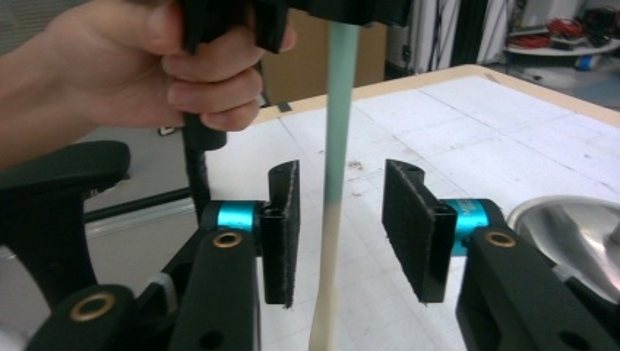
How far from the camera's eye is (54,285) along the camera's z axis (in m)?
0.43

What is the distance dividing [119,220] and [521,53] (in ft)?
9.22

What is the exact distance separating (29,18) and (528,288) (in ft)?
9.07

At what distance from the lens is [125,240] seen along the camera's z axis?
126.3 centimetres

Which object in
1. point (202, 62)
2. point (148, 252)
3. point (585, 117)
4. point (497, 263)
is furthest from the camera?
point (148, 252)

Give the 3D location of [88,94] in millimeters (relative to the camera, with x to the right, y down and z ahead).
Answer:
(-133, -48, 190)

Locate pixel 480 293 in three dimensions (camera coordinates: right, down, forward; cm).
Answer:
(3.7, 2.6, 6.8)

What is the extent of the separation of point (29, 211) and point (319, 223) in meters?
0.33

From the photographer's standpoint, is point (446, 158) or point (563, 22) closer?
point (446, 158)

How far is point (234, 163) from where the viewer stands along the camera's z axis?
0.41 m

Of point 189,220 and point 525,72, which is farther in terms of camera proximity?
point 525,72

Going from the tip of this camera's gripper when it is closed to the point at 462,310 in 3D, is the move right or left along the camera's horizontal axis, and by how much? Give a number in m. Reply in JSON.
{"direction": "right", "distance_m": 0.027}

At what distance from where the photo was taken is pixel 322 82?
78.96 inches

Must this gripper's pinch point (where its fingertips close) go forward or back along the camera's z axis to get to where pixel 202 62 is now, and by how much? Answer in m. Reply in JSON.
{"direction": "forward", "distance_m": 0.051}

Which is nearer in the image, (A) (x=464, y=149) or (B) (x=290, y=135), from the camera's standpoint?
(A) (x=464, y=149)

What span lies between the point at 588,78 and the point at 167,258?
9.406 feet

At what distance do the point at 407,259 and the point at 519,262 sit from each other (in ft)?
0.12

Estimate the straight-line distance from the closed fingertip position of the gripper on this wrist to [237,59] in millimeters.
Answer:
100

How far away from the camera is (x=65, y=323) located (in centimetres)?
4.9

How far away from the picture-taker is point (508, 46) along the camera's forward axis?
7.985ft

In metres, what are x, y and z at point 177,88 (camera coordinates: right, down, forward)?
(-0.073, -0.048, 0.175)

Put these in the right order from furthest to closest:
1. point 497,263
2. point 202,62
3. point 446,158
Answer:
point 446,158 → point 202,62 → point 497,263

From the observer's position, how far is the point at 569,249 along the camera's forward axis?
24.6 centimetres

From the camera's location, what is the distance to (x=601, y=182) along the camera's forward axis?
31.9 centimetres

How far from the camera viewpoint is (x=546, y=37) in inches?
98.34

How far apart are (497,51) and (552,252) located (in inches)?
104.91

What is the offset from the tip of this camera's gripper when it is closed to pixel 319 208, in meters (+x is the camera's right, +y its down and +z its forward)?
(0.001, 0.027, 0.211)
